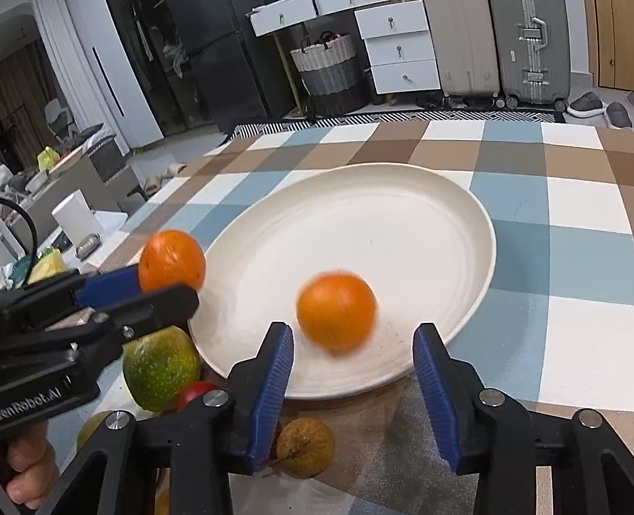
The z-distance from the camera to the point at (284,162) is 424 mm.
From the camera, the point at (177,53) is more distant than the point at (429,453) by 2078 mm.
The segment joining the point at (429,453) and the point at (228,23) has a length of 2308 mm.
The distance between the lens and the point at (228,23) is 1723 mm.
The estimated depth of the point at (517,192) from the camera is 242 mm.
